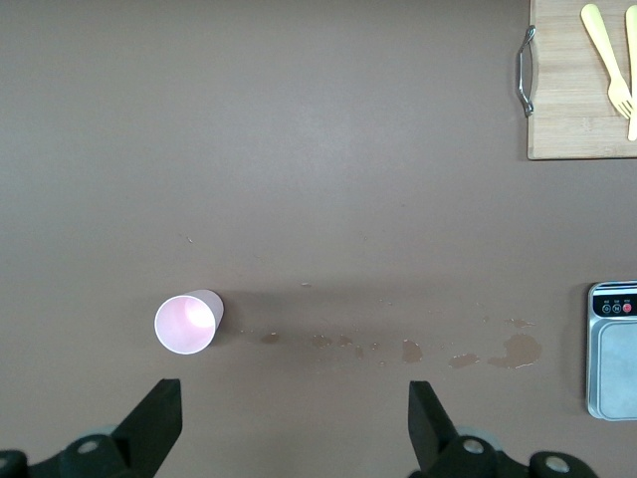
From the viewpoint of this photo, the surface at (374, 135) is 537 millimetres away.
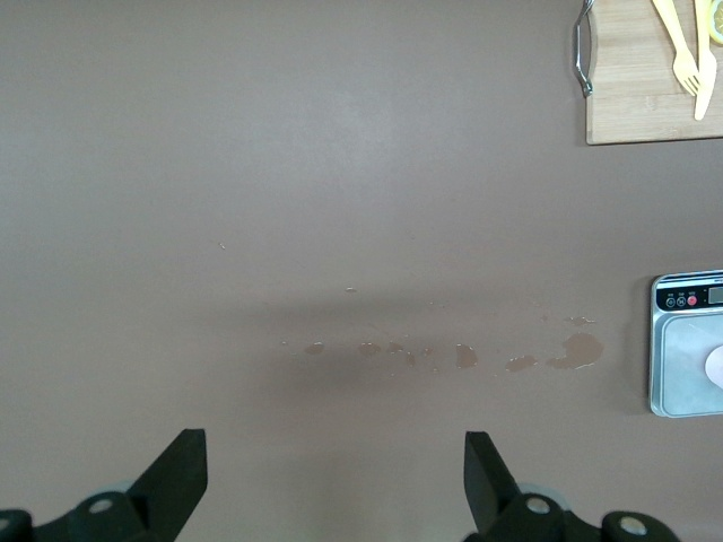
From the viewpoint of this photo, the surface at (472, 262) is 588 millimetres away.
